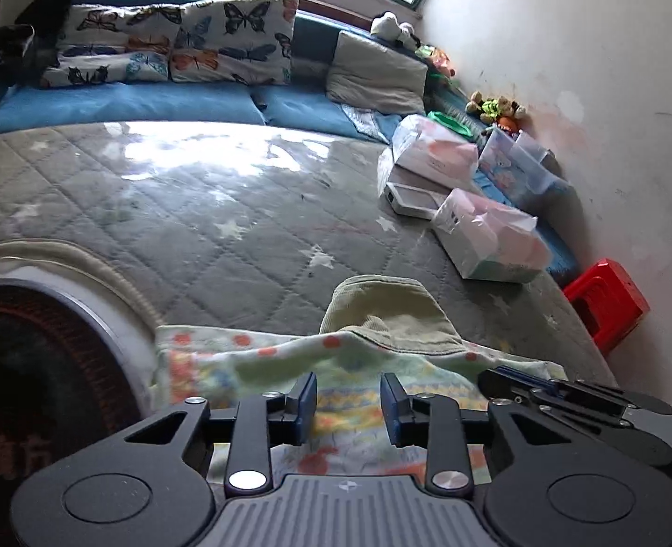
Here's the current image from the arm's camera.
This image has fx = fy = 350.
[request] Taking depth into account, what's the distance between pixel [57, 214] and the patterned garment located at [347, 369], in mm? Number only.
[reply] 246
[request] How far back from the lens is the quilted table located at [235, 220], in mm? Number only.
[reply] 268
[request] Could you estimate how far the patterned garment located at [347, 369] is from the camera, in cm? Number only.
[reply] 19
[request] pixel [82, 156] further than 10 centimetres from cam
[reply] yes
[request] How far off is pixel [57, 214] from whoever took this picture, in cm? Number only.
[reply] 20
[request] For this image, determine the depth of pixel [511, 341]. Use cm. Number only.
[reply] 29
